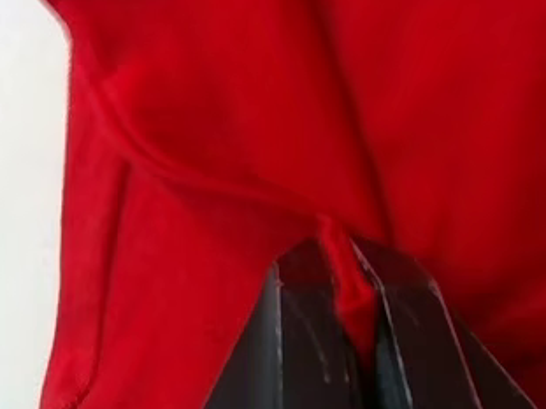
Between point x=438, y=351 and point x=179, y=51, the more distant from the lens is point x=179, y=51.
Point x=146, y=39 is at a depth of 12 centimetres.
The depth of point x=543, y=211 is 8 centimetres.
